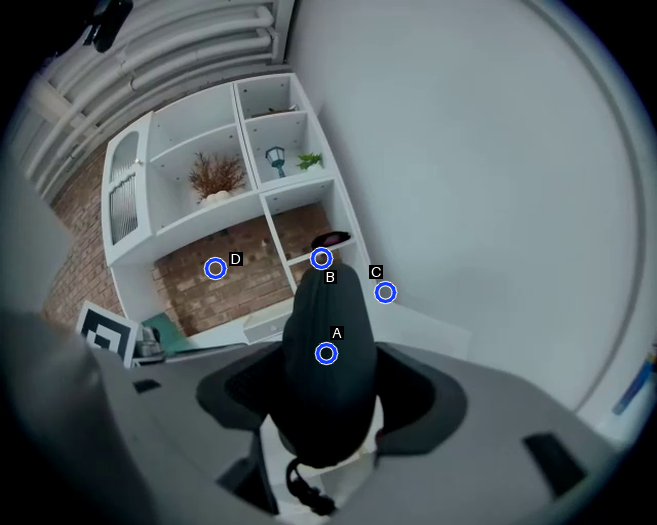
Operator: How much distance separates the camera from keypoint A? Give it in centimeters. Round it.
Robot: 8 centimeters
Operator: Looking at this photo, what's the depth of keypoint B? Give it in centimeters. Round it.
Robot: 85 centimeters
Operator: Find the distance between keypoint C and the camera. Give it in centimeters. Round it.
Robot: 80 centimeters
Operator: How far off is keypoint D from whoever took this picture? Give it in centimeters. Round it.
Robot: 68 centimeters
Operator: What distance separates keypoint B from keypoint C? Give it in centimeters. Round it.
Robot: 39 centimeters
